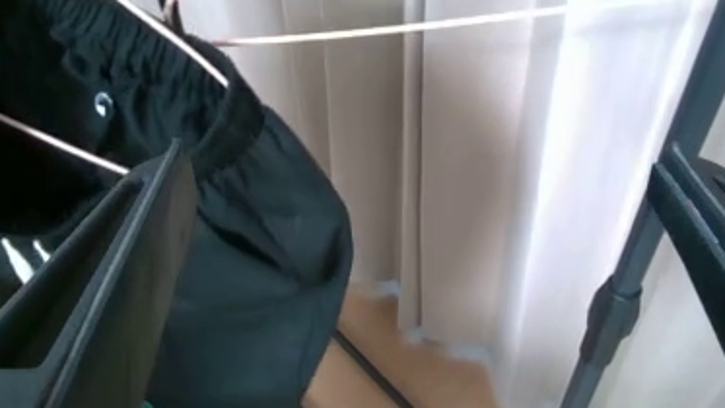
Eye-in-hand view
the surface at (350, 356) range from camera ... 142cm
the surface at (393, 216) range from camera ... 133cm
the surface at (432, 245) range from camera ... 118cm
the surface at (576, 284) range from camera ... 97cm
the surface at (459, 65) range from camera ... 87cm
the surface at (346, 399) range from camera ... 135cm
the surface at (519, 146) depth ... 90cm
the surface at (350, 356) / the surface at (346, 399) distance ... 10cm
